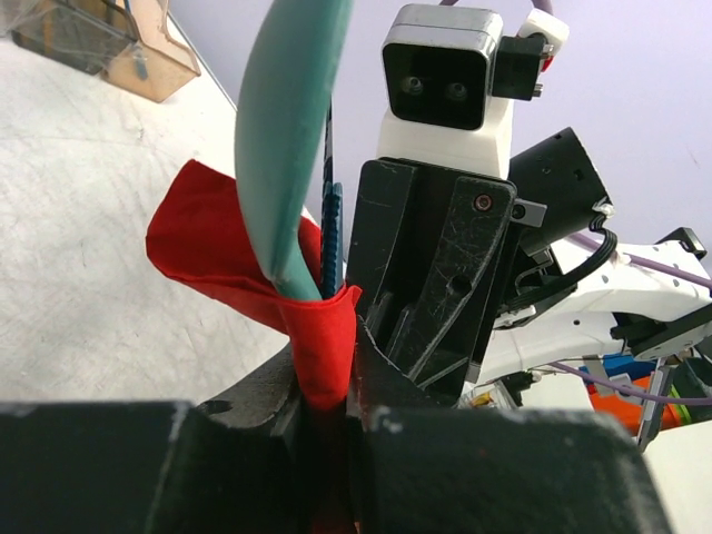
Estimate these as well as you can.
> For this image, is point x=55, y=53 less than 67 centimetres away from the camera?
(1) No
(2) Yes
(2)
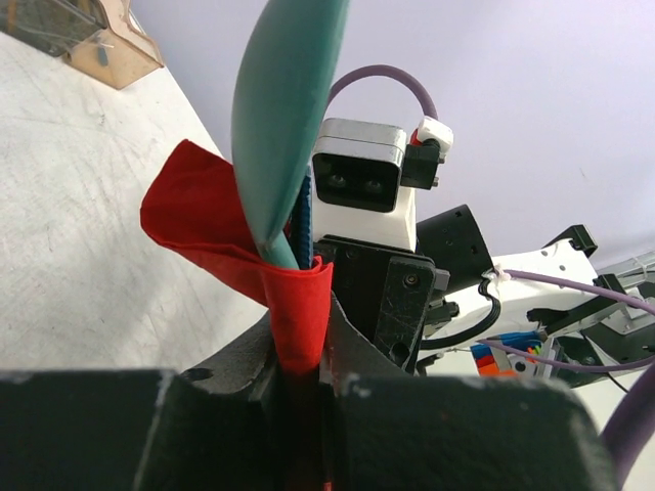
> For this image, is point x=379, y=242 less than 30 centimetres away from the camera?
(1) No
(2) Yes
(2)
